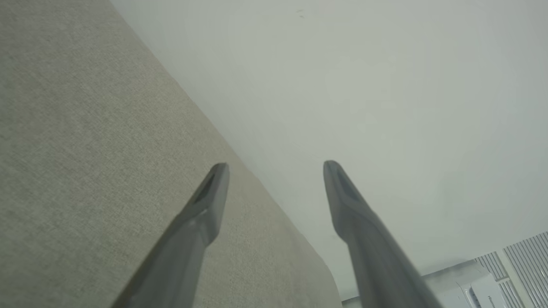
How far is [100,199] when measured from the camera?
0.195m

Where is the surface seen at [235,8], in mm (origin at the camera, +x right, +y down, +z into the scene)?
(-83, -315, 512)

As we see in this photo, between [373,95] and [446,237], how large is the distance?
793 mm

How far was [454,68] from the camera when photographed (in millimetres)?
598

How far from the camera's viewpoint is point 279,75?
593 mm

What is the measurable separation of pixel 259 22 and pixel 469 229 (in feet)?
3.774

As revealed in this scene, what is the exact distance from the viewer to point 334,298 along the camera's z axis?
60.1cm

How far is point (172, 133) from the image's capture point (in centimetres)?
31.8

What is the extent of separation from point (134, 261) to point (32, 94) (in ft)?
0.504

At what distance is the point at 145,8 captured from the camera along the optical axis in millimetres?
503

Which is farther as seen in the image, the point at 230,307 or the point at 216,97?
the point at 216,97

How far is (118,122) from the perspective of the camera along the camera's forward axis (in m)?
0.248

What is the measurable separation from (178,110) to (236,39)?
270 millimetres

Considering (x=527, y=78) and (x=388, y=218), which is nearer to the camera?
(x=527, y=78)

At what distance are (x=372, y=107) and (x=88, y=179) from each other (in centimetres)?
63.8

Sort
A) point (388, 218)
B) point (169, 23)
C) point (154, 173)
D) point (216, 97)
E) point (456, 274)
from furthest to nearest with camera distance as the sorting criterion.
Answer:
point (456, 274)
point (388, 218)
point (216, 97)
point (169, 23)
point (154, 173)

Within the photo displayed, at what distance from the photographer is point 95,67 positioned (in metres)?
0.256

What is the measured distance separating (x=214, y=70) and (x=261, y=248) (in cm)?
42.2

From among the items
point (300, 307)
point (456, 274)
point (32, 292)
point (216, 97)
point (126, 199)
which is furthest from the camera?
point (456, 274)

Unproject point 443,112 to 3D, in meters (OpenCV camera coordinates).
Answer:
(0.498, -0.122, 0.667)

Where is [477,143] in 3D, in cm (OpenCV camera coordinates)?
(66.6, -3.4, 73.1)

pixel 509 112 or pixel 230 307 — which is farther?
pixel 509 112

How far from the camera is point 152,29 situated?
525 millimetres
